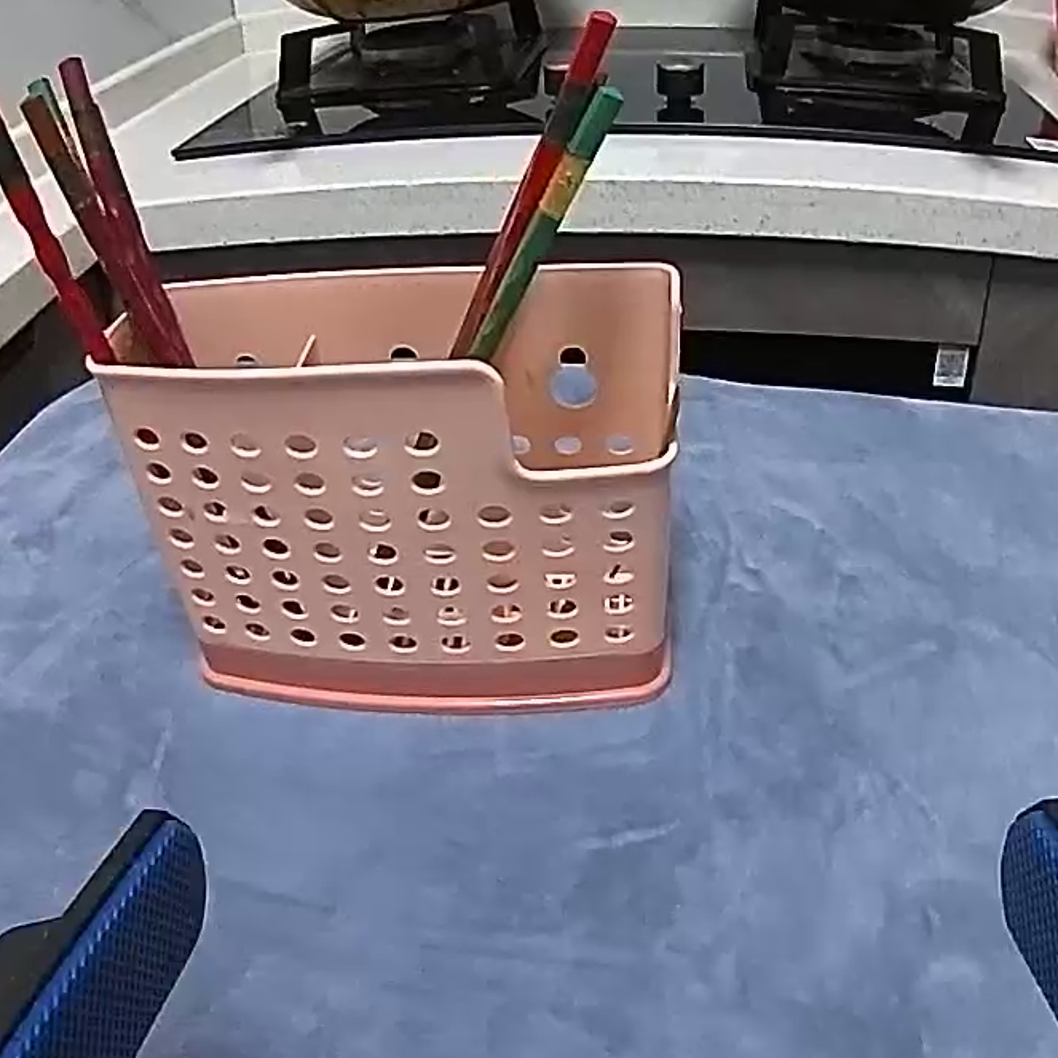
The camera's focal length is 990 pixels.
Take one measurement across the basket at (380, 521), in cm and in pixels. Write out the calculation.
True size: about 15.9 cm
Edges: (386, 270), (386, 709)
Size in pixels = 709 - 270 = 439 px
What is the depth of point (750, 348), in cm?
71.1
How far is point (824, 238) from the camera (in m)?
0.638
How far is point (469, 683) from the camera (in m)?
0.354
